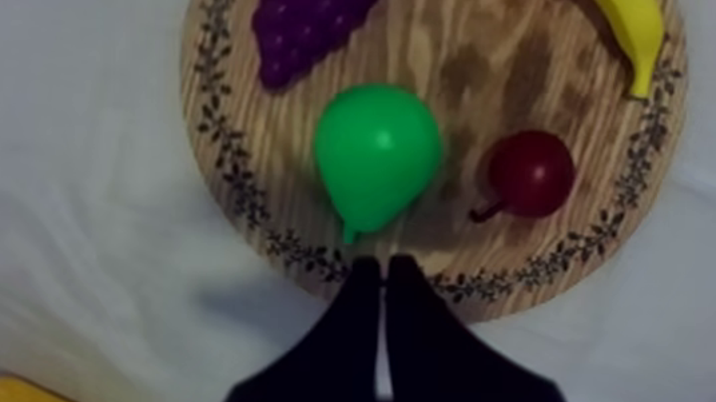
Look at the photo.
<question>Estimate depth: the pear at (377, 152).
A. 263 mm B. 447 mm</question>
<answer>A. 263 mm</answer>
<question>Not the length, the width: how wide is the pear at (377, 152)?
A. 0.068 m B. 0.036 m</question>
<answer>A. 0.068 m</answer>
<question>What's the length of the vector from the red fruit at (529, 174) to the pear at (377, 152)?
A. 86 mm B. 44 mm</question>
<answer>A. 86 mm</answer>
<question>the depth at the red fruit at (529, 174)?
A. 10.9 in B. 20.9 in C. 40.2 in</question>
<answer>A. 10.9 in</answer>
